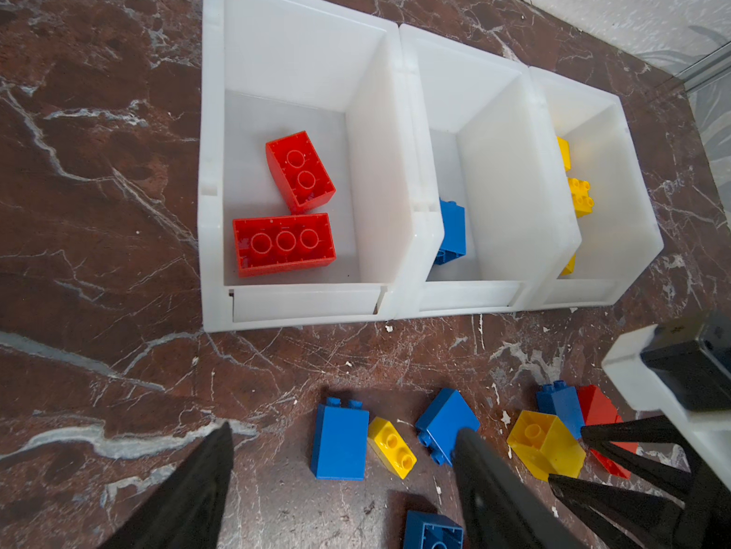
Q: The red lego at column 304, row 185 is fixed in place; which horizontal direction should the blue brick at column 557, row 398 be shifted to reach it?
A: Left.
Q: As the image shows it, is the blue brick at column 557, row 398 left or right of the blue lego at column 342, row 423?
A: Right.
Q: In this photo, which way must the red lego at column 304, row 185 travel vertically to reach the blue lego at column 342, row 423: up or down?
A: Down.
